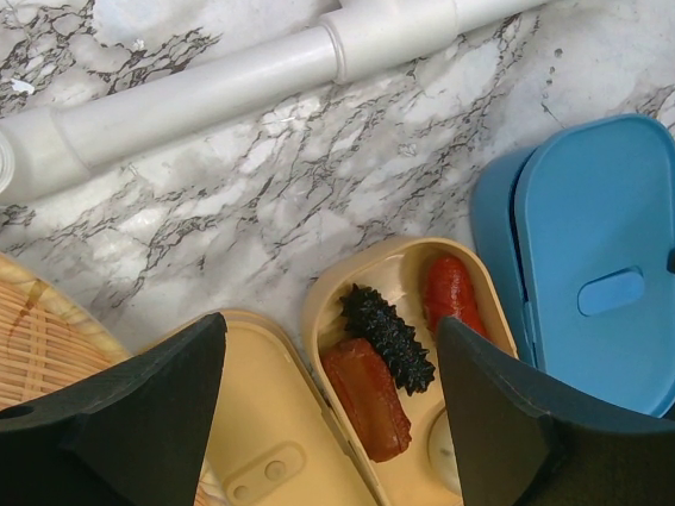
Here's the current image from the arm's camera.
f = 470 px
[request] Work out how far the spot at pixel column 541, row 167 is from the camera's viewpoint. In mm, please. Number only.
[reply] 240
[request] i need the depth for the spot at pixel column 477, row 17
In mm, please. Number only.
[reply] 249
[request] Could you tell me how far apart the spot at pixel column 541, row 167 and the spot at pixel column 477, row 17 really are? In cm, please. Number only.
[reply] 8.7
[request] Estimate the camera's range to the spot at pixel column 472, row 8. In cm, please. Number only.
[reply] 24.4
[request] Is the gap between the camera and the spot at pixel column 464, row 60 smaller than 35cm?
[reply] Yep
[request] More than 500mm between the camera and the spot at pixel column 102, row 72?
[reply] Nope
